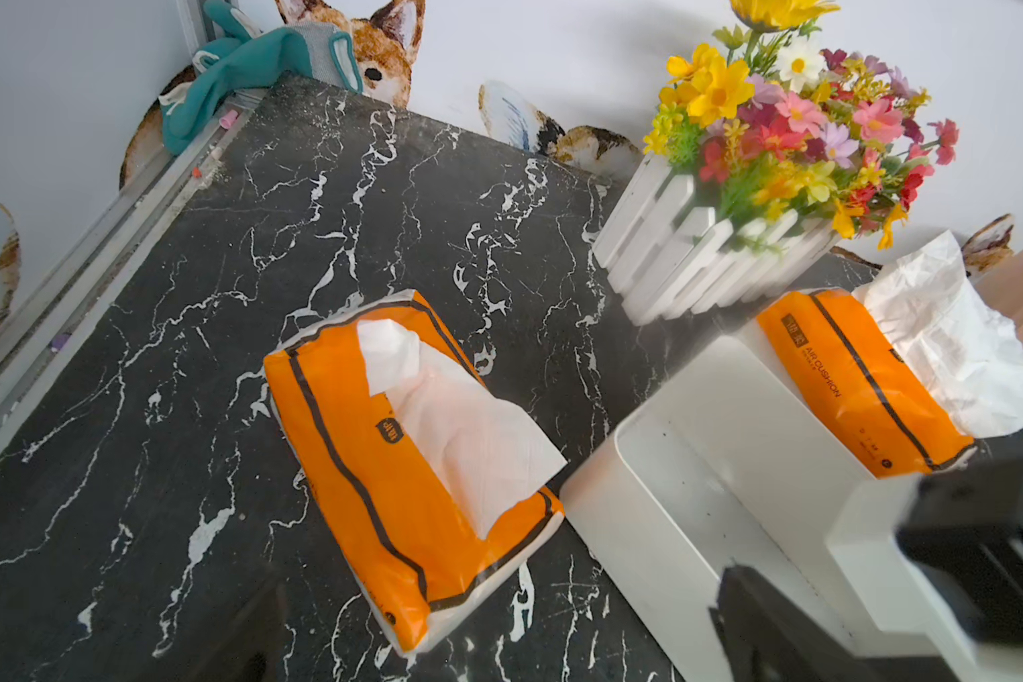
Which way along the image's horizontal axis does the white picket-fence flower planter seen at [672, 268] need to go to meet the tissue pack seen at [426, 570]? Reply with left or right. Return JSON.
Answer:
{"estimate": "left"}
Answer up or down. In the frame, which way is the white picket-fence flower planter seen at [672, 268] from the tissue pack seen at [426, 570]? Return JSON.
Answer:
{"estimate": "up"}
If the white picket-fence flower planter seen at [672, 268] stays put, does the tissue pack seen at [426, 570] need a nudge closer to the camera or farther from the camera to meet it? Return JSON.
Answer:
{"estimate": "farther"}
